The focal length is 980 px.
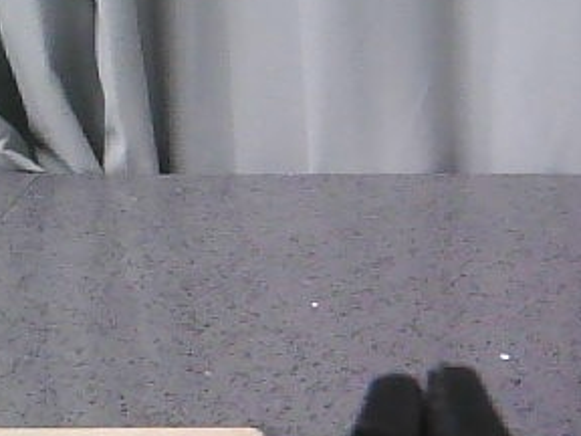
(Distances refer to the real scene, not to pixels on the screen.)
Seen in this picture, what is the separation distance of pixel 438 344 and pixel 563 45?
27.4cm

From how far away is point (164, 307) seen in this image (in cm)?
58.5

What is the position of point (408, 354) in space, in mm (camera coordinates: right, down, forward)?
(62, 72, 524)

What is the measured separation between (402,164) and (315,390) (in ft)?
0.927

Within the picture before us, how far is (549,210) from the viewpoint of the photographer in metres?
0.668

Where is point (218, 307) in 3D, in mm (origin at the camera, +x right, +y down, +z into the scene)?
(-40, 51, 580)

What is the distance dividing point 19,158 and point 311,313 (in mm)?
308

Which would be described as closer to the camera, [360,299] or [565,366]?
[565,366]

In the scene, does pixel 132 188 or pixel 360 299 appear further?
pixel 132 188

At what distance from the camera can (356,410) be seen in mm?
482

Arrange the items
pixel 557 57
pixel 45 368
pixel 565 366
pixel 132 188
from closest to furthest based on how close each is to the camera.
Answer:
pixel 565 366, pixel 45 368, pixel 557 57, pixel 132 188

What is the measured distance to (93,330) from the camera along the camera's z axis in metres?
0.569

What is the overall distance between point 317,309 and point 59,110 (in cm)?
28.0

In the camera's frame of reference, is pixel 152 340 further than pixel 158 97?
No

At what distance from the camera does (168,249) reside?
65.0 cm

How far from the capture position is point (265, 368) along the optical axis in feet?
1.713

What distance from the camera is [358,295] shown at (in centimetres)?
58.1

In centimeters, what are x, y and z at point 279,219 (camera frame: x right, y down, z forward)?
(-0.7, 0.1, 68.0)

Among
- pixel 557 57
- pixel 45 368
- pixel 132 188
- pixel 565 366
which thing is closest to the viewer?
pixel 565 366

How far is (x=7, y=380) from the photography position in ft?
1.741

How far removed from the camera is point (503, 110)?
0.720m

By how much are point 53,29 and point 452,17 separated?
0.279 meters

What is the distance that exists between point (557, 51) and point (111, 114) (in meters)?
0.326
